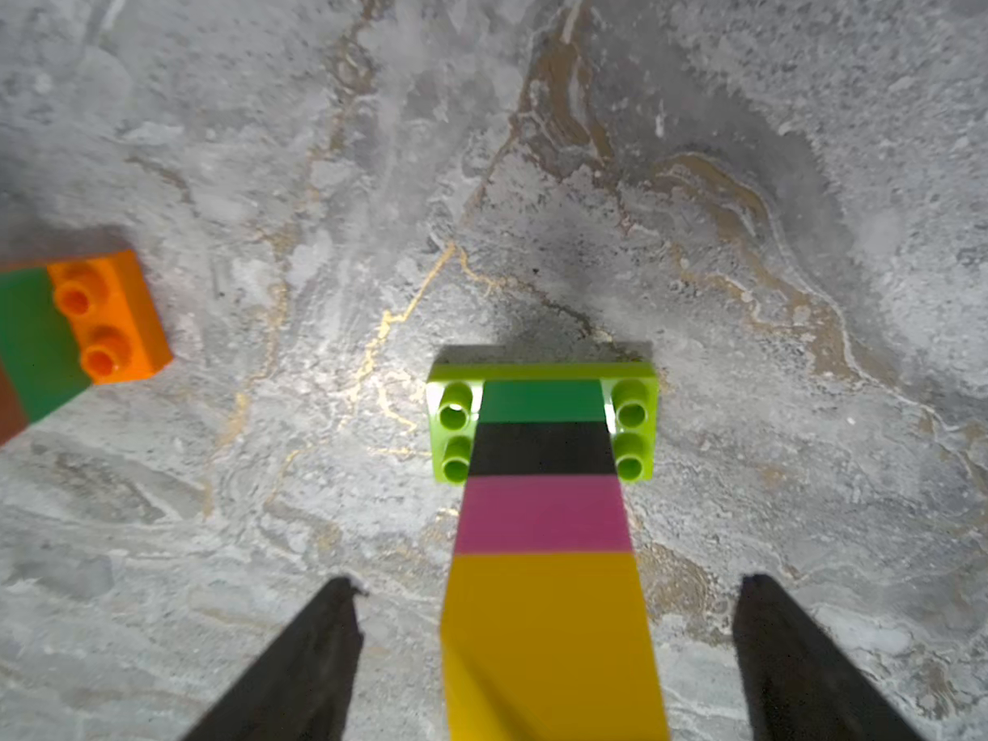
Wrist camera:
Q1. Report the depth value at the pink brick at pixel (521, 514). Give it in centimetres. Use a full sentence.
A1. The estimated depth of the pink brick at pixel (521, 514) from the camera is 9.9 centimetres.

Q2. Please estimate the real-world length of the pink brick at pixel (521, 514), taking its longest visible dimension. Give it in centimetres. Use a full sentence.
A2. Based on the photo, the length of the pink brick at pixel (521, 514) is estimated at 3.0 centimetres.

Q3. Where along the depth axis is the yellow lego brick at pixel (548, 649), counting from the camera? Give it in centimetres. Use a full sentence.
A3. The yellow lego brick at pixel (548, 649) appears at a camera distance of 7.8 centimetres.

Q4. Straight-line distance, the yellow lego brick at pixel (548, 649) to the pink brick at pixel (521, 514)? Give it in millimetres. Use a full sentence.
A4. The vector from the yellow lego brick at pixel (548, 649) to the pink brick at pixel (521, 514) has a length of 24 millimetres.

